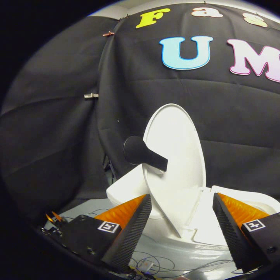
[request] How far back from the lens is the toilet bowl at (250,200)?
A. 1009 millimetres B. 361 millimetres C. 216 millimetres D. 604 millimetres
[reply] B. 361 millimetres
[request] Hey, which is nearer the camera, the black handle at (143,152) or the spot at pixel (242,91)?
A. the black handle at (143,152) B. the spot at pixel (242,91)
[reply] A. the black handle at (143,152)
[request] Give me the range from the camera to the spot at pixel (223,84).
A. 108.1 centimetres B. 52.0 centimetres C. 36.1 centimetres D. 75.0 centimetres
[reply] B. 52.0 centimetres
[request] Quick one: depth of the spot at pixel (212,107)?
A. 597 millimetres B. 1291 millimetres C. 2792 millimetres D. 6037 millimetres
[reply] A. 597 millimetres
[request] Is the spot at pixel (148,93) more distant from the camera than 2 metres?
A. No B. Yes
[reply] A. No
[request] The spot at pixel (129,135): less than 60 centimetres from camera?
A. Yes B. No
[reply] B. No
